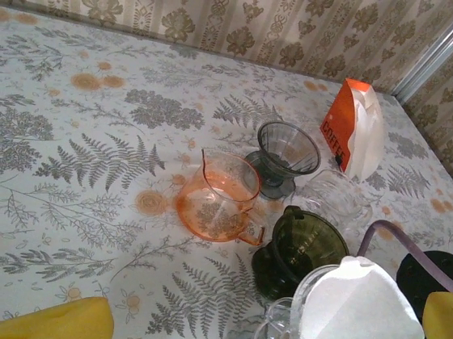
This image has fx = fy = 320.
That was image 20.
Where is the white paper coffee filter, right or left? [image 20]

right

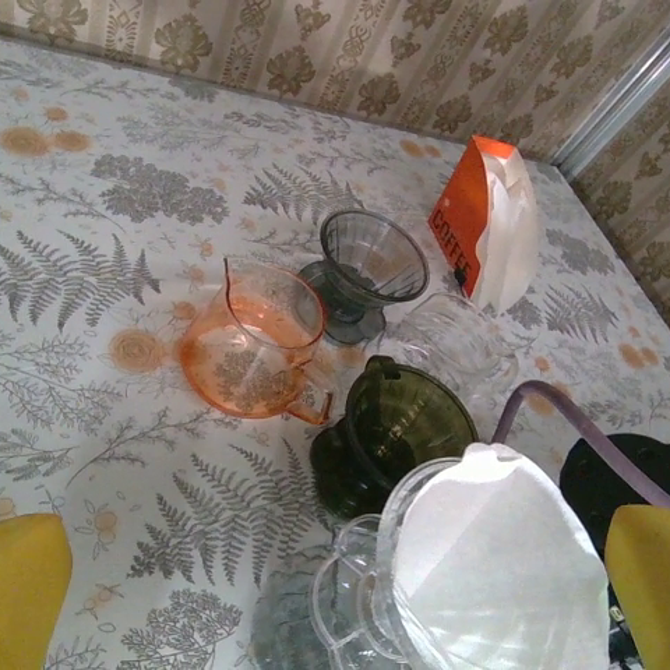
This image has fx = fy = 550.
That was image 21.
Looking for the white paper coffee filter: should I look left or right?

right

